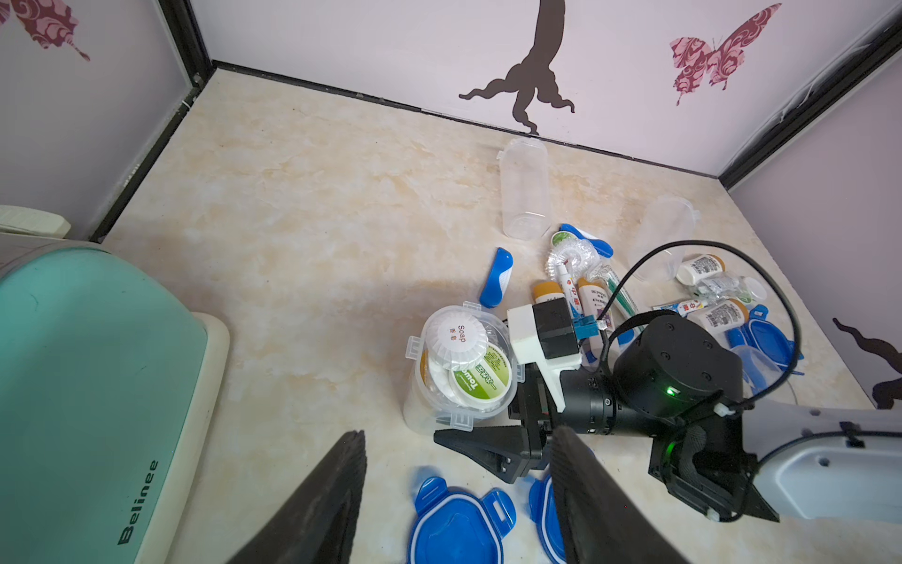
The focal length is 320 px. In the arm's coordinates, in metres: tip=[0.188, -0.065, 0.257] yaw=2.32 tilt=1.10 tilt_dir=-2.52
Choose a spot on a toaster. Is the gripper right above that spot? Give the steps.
Toaster: at (97, 391)
Going straight down, the gripper lands at: (392, 490)
Error right in the image ≈ -0.176 m
Error up in the image ≈ 0.037 m
Image right, in the arm's axes = (cos(yaw), sin(yaw)) = (cos(2.32), sin(2.32)) = (-0.681, 0.732)
Image up, in the arm's axes = (-sin(yaw), cos(yaw)) = (-0.732, -0.681)
Move = error right × image right + error up × image up = -0.176 × (-0.681, 0.732) + 0.037 × (-0.732, -0.681) = (0.093, -0.154) m
New position = tip + move = (0.188, -0.065) + (0.093, -0.154) = (0.281, -0.219) m
Length of the move = √(0.093² + (-0.154)²) = 0.180 m
Lined up (within 0.02 m)? 0.180 ≥ 0.02, so no
